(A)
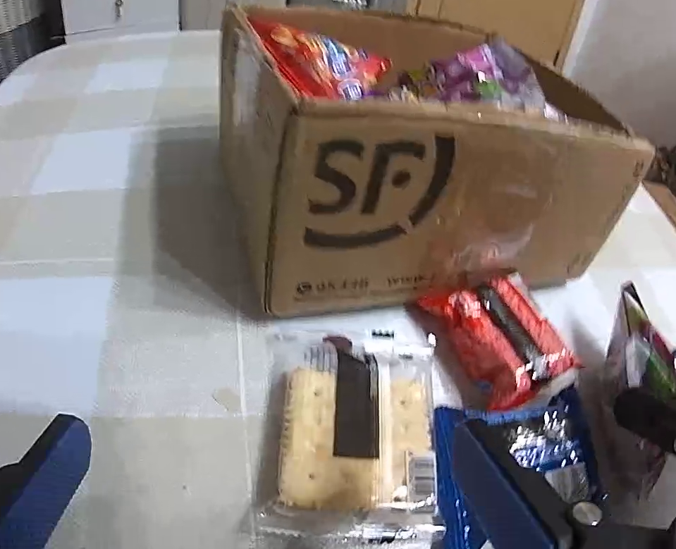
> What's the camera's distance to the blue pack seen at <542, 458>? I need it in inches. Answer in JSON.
{"result_in": 5.9}
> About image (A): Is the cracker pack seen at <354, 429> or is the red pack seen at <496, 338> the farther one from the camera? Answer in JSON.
{"result": "red pack"}
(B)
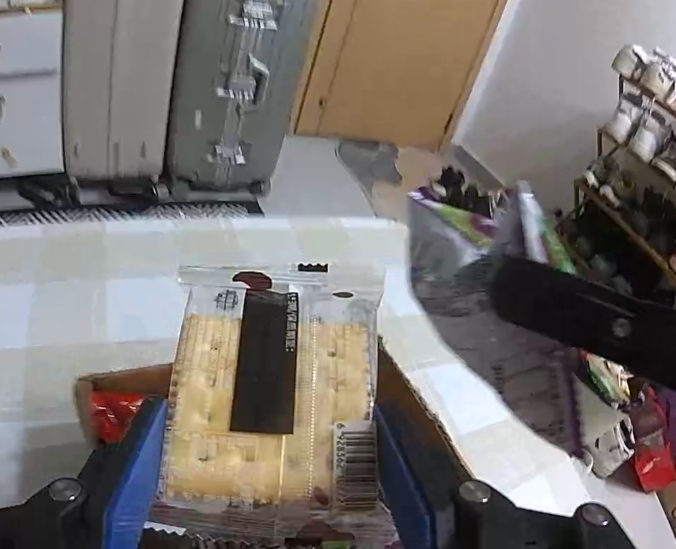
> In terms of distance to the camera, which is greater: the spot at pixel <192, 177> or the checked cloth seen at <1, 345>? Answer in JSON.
{"result": "spot at pixel <192, 177>"}
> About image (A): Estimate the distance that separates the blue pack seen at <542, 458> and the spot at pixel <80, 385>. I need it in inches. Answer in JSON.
{"result_in": 7.8}
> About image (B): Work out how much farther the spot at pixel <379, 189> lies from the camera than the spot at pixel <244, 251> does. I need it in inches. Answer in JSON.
{"result_in": 47.5}
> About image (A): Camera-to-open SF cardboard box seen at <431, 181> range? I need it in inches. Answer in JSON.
{"result_in": 6.3}
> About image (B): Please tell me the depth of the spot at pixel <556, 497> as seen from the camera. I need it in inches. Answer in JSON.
{"result_in": 15.1}
